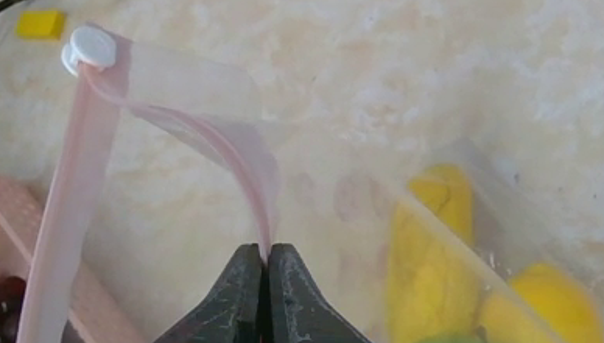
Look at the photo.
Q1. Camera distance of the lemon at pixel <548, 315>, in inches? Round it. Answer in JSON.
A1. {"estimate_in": 14}

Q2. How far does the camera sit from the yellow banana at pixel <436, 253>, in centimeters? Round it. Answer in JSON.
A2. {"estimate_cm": 40}

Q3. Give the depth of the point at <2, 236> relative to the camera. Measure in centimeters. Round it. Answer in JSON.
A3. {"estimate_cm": 57}

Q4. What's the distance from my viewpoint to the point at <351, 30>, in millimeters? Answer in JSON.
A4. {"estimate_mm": 496}

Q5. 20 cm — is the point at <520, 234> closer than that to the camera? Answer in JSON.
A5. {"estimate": false}

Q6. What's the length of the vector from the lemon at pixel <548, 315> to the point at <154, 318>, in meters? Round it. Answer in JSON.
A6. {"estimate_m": 0.28}

